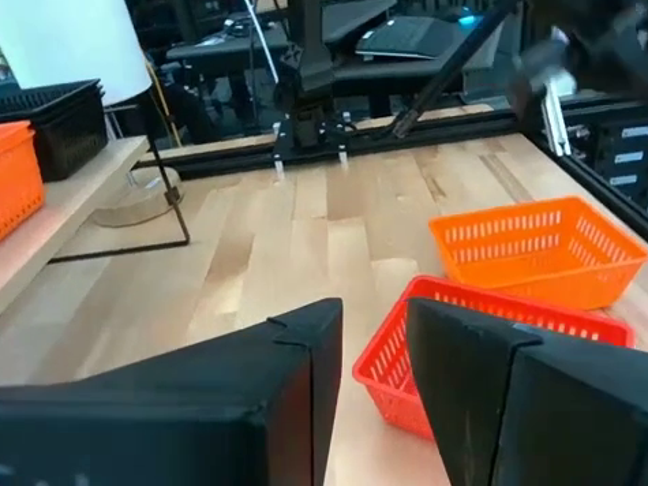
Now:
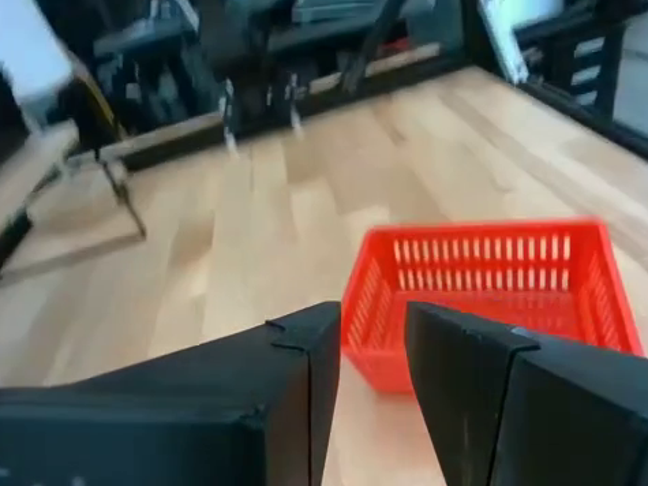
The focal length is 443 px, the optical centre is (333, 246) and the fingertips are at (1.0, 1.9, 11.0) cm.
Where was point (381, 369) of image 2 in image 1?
[396, 406]
